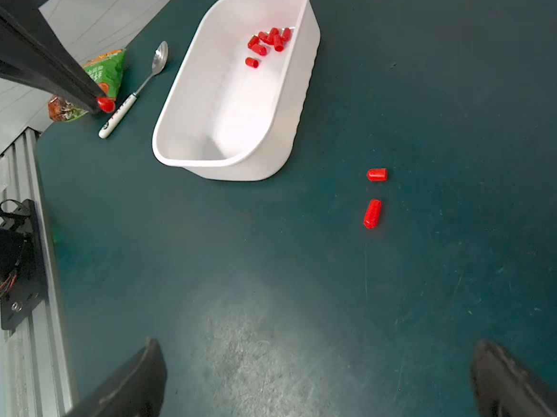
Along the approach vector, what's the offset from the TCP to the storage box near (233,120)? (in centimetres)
Approx. 36.4 centimetres
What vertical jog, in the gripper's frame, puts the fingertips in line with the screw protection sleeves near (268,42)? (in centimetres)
Up 5.1 centimetres
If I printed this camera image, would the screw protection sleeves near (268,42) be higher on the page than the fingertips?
Yes
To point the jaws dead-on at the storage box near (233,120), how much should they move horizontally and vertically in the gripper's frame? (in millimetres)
Left 110 millimetres; down 36 millimetres
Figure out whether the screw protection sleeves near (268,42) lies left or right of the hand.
Left
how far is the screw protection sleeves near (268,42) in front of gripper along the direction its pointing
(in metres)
Approx. 0.434 metres
